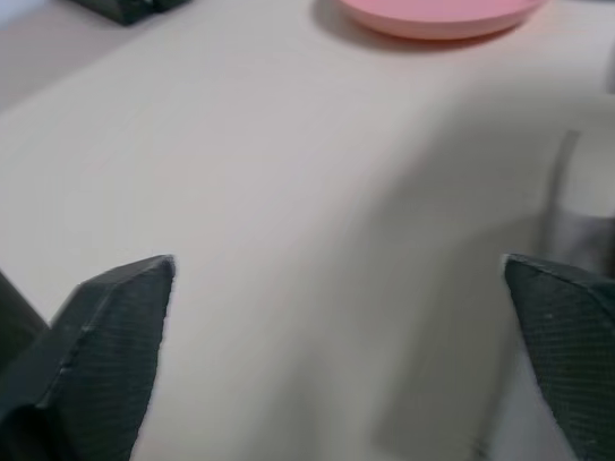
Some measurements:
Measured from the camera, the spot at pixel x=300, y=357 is 0.191m away.
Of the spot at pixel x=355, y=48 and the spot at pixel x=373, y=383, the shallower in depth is the spot at pixel x=373, y=383.
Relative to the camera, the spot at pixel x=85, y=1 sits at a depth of 0.496m.
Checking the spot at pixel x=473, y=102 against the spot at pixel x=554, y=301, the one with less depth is the spot at pixel x=554, y=301.
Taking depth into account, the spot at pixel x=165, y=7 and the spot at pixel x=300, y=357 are 0.424m apart.
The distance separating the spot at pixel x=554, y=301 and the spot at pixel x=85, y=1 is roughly 0.579m.
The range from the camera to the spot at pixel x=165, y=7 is 0.463m.
